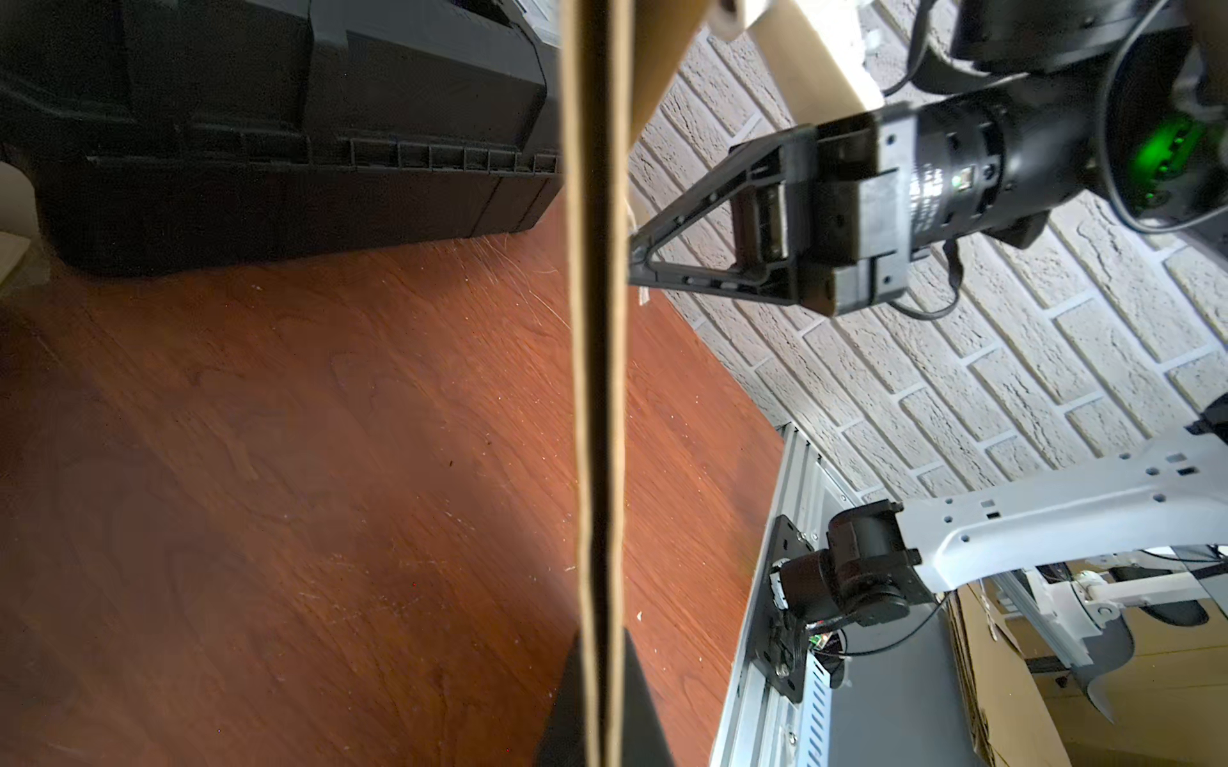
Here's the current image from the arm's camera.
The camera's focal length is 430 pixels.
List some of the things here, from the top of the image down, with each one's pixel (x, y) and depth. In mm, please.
black plastic tool case: [149, 136], 193 mm
brown cardboard box: [1011, 725], 612 mm

